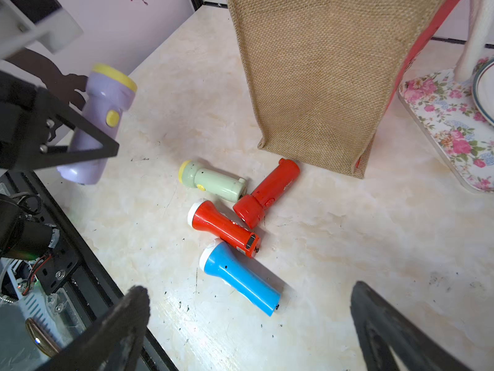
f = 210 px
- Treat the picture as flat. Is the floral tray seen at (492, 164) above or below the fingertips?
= above
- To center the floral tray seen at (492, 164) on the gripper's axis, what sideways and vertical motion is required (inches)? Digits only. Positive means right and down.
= (13.8, 1.2)
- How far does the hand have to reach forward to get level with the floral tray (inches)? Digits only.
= 8.6
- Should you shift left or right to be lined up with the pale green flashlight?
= left
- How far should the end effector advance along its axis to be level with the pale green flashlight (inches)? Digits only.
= 9.4
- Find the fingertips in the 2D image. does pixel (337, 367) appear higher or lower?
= lower
